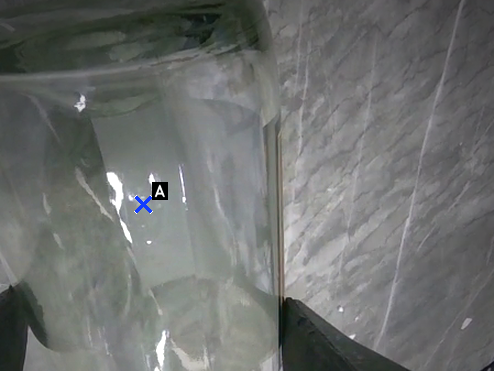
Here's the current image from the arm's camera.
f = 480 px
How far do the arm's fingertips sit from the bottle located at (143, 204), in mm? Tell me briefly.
My estimate: 41 mm.
